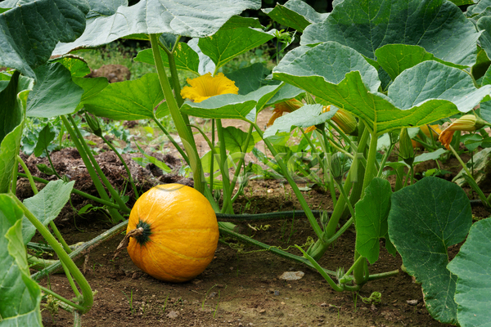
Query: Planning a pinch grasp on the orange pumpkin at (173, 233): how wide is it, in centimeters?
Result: That'd be about 19.7 cm.
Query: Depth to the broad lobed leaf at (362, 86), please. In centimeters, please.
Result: Depth: 111.5 cm.
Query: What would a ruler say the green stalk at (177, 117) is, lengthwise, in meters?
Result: It's 0.361 m long.
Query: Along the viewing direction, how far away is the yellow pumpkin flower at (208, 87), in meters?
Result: Somewhere near 1.525 m.
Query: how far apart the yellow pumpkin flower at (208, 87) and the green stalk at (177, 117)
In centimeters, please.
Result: Around 14.7 cm.
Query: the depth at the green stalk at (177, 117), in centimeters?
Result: About 141.5 cm.
